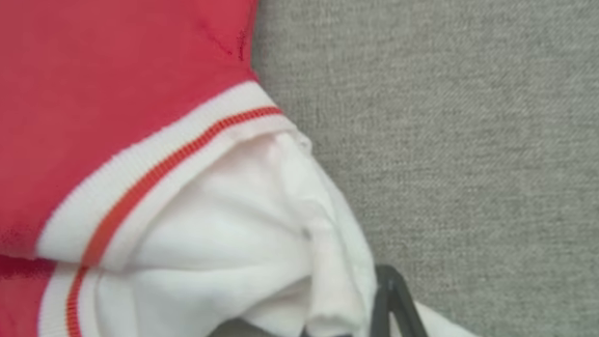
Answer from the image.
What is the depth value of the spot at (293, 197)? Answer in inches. About 4.0 inches.
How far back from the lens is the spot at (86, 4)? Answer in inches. About 6.1 inches.
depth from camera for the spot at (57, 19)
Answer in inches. About 6.1 inches.
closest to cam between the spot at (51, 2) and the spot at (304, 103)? The spot at (304, 103).
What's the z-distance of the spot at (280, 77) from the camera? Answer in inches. About 5.5 inches.
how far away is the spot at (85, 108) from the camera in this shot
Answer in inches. About 5.1 inches.
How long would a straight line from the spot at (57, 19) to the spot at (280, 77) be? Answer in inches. About 2.6 inches.
